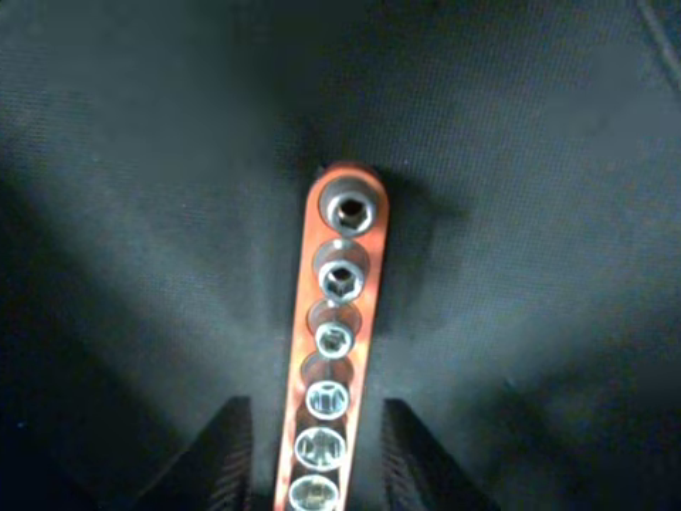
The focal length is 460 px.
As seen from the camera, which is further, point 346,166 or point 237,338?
point 237,338

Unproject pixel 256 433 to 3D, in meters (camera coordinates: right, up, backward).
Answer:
(-0.023, -0.048, -0.122)

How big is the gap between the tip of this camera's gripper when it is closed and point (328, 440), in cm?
1.1

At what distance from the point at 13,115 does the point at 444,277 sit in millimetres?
104

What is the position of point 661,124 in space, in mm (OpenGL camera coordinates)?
(65, 27, -97)

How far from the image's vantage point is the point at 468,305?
110 millimetres

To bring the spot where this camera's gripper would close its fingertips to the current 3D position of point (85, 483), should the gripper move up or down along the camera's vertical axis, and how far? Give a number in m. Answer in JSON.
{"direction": "down", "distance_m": 0.031}

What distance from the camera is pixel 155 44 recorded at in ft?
0.305

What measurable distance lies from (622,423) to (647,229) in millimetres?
50

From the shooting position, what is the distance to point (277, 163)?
0.100 metres

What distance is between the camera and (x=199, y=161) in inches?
3.93

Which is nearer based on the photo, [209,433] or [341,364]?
[209,433]

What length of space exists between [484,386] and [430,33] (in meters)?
0.082

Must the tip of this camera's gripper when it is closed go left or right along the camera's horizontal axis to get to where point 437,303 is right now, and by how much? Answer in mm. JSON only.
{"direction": "right", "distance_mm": 28}

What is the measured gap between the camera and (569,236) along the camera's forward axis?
0.104 metres

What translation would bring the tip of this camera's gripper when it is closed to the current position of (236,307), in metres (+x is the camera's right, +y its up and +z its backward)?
(-0.020, 0.022, -0.016)

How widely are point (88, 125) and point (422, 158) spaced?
7.3 centimetres

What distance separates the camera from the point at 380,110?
0.096 meters

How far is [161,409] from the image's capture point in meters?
0.120

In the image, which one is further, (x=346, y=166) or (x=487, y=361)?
(x=487, y=361)

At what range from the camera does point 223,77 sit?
0.095m

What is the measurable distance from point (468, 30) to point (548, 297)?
6.1 centimetres

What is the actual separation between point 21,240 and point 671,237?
0.149 m

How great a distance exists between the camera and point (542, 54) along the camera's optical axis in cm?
9.3

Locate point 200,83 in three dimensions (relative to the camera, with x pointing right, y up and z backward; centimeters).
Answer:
(-2.9, 3.6, -9.5)
